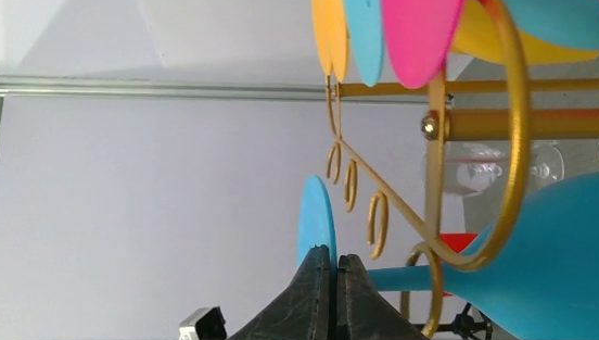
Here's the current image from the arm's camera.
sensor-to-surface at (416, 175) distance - 40 inches
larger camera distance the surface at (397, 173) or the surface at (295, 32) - The surface at (397, 173)
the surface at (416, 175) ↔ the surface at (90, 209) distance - 27 inches
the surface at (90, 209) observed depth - 38 inches
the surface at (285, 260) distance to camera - 38 inches
